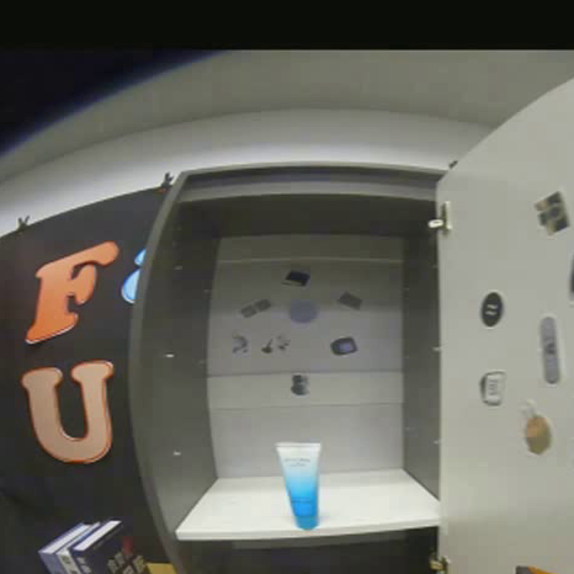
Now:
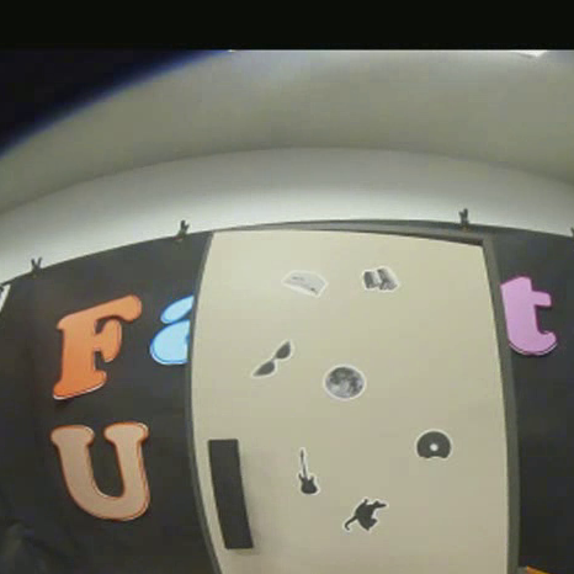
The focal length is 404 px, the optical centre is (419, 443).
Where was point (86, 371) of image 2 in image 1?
[59, 314]
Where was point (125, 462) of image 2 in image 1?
[89, 402]
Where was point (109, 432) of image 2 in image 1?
[76, 372]
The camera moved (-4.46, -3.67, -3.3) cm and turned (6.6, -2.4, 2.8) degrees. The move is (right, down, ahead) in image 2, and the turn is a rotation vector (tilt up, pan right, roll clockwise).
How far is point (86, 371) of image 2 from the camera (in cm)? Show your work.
Same point in image 1: (59, 314)
Lens distortion: too large to triangulate
Depth by eye ≈ 82.2 cm
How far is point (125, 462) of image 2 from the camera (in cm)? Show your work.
Same point in image 1: (89, 402)
Lens distortion: too large to triangulate
Depth by eye ≈ 86.1 cm
